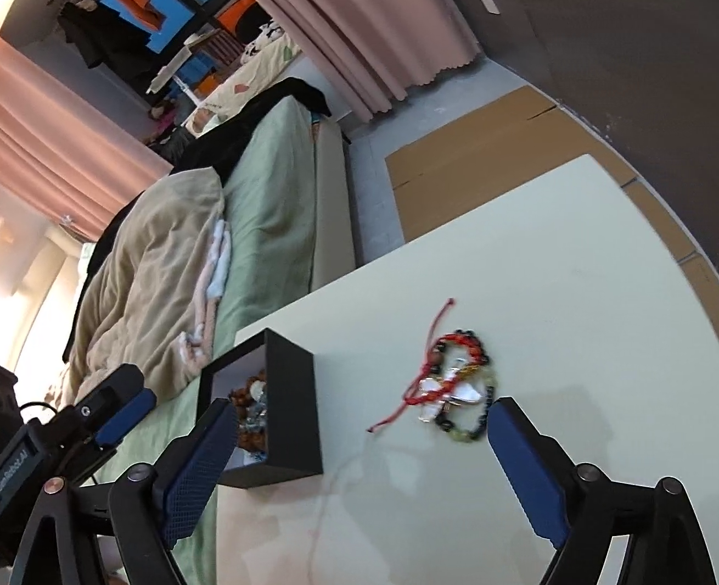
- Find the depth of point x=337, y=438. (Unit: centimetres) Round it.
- 25 centimetres
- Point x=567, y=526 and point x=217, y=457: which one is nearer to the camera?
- point x=567, y=526
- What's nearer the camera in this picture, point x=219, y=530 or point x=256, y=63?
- point x=219, y=530
